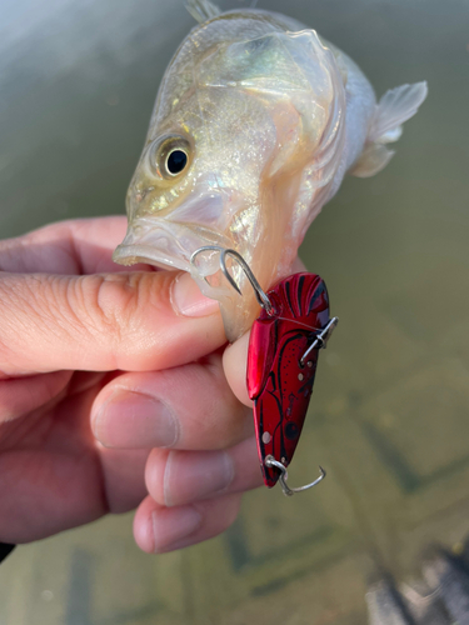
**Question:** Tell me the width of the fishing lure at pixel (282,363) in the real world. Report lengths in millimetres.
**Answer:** 17 mm

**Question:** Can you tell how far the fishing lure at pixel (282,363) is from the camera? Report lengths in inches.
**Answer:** 5.0 in

